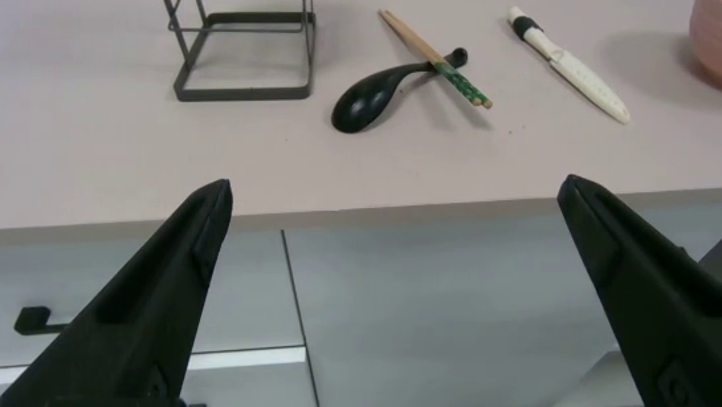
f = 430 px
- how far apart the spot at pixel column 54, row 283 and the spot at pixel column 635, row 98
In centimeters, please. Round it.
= 51
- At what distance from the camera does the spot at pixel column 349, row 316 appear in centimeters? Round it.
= 40
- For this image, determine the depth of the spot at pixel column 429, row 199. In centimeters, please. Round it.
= 28
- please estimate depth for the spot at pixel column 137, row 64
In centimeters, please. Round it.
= 41
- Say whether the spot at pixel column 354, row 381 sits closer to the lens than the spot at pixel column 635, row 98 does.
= no
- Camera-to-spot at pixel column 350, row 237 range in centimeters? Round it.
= 31
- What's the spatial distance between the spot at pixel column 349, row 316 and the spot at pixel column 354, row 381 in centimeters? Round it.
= 16
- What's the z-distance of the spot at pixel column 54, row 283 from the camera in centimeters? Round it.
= 34
